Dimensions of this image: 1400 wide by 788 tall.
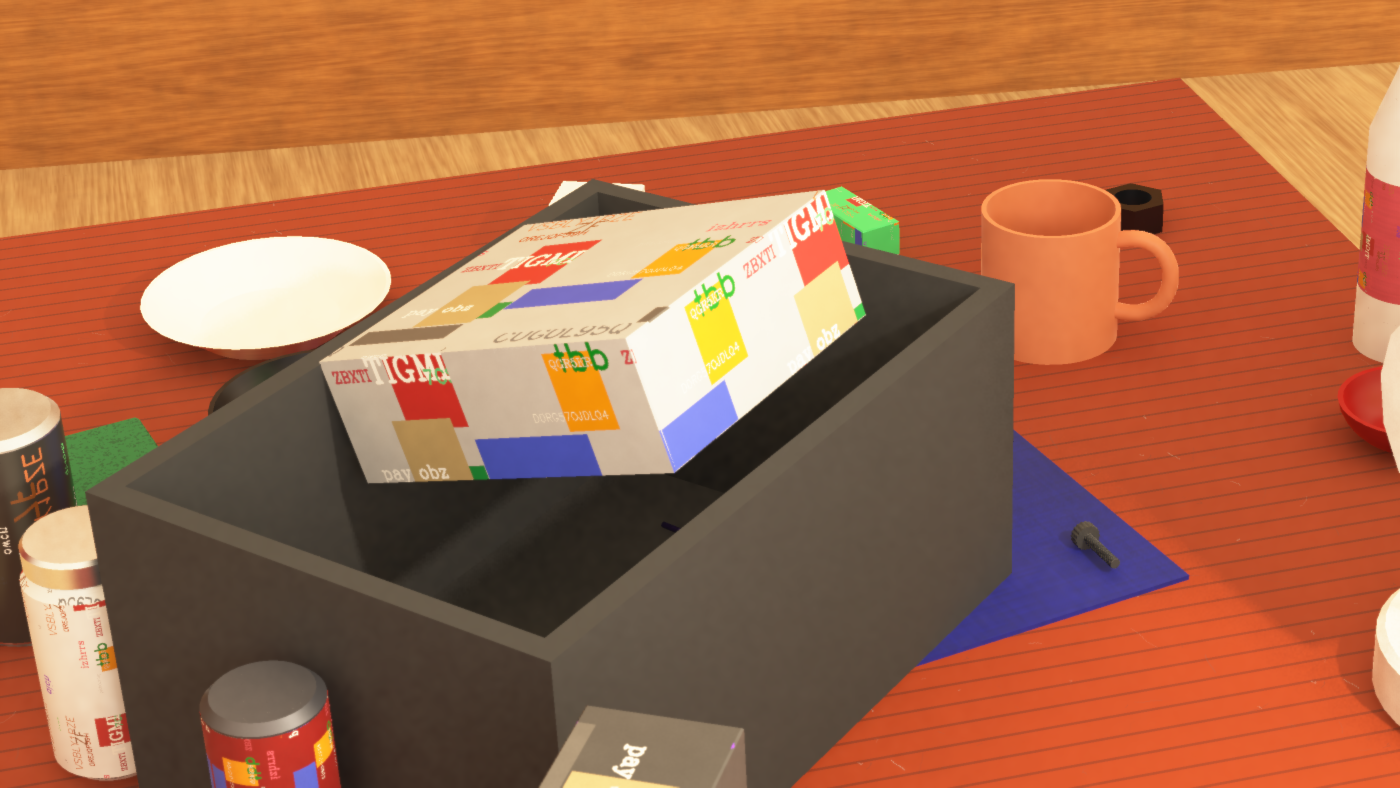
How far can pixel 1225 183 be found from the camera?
182.8cm

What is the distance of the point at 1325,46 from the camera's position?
3.94 m

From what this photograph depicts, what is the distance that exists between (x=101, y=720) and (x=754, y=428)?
0.39 meters

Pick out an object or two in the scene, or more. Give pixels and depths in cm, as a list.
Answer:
- bolt [1090, 539]: 141.9 cm
- box [597, 343]: 117.5 cm

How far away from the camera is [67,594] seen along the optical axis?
4.069 feet

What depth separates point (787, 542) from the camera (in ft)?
3.93

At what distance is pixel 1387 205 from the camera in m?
1.55

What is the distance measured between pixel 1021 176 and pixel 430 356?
0.71m

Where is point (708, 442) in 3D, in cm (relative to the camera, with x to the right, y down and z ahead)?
(0.4, 2.2, 120.2)

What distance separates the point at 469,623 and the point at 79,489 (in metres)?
0.46

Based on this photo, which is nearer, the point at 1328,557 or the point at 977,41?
the point at 1328,557

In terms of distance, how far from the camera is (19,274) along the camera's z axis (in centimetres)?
179.1

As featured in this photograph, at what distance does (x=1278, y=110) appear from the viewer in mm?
3822

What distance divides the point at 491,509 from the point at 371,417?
166mm

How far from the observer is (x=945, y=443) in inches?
51.52

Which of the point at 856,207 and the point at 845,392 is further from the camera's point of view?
the point at 856,207

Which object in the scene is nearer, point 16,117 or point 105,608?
point 105,608

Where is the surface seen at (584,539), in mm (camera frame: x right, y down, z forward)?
(-62, 79, 1455)
